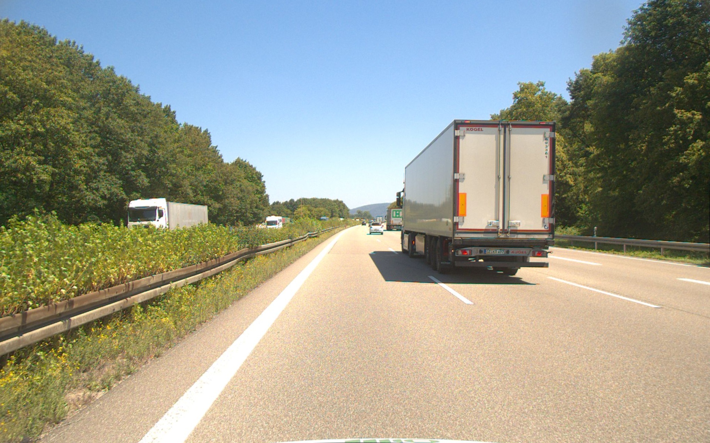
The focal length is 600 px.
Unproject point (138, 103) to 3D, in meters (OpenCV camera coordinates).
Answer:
(-28.08, -13.73, 75.24)

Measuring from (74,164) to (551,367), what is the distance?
58.1m

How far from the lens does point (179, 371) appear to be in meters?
6.06

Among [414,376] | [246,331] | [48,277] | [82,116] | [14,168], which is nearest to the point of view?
[48,277]

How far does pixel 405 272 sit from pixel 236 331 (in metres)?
10.5

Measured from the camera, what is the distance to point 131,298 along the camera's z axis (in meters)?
7.57

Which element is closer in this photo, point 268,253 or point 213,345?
point 213,345

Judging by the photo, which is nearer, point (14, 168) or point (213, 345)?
point (213, 345)

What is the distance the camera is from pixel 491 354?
7010 millimetres

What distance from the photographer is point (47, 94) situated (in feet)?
184

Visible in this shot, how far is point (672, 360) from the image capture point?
6.75 m

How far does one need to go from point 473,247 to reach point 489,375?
848cm

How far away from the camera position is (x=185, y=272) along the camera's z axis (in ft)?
32.3

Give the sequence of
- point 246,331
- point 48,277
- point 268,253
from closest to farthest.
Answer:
point 48,277 < point 246,331 < point 268,253

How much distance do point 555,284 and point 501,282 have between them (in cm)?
135

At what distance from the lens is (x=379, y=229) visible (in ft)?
238

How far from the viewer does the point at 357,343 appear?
25.1 feet

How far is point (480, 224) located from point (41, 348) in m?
10.4

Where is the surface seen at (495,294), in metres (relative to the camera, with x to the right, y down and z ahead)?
(2.97, 1.62, 13.21)

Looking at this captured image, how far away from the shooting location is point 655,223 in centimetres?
4700

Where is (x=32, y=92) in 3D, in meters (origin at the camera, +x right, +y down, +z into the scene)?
(-29.40, -10.74, 53.49)

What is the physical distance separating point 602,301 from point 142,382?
9.30 meters

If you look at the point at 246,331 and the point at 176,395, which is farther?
the point at 246,331
